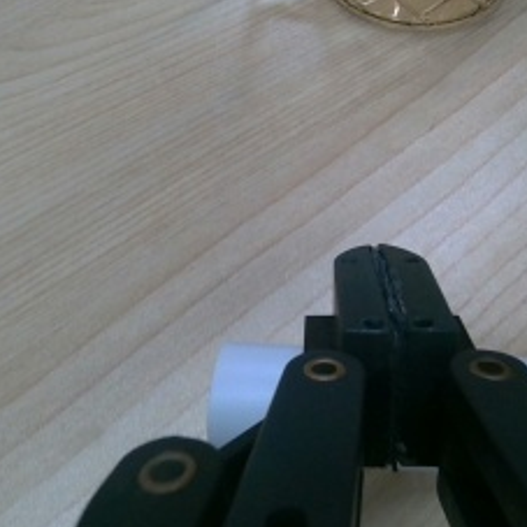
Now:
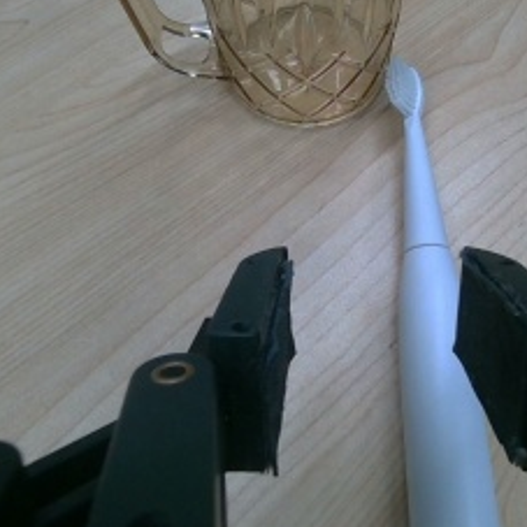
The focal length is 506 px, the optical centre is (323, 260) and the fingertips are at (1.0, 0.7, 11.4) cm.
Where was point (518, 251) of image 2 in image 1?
out of view
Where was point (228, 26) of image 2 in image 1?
out of view
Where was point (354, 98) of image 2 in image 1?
out of view
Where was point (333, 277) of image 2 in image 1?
[448, 210]
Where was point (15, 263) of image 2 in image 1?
[51, 167]
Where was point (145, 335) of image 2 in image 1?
[206, 264]
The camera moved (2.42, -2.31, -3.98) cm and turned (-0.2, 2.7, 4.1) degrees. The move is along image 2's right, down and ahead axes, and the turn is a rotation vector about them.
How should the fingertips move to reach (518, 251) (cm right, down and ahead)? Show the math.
Same point in image 1: out of view, so can't triangulate
Depth ≈ 18.9 cm
Right of the camera = (x - centre x) * depth / focal length = (518 - 323) * 18.9 / 506 = 7.3 cm
Down from the camera = (y - centre y) * depth / focal length = (251 - 260) * 18.9 / 506 = -0.3 cm
From the fingertips = (right, down, depth) - fingertips = (7.3, -0.3, 18.9) - (1.0, 0.7, 11.4) = (6.3, -1.0, 7.5) cm
If I closed now, would that point be between the fingertips? no
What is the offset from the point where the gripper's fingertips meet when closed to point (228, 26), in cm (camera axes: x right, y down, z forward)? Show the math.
Same point in image 1: out of view, so can't triangulate
Depth ≈ 17.2 cm
Right of the camera = (x - centre x) * depth / focal length = (228 - 323) * 17.2 / 506 = -3.2 cm
Down from the camera = (y - centre y) * depth / focal length = (26 - 260) * 17.2 / 506 = -8.0 cm
From the fingertips = (right, down, depth) - fingertips = (-3.2, -8.0, 17.2) - (1.0, 0.7, 11.4) = (-4.2, -8.7, 5.8) cm
If I closed now, would that point be between the fingertips? no
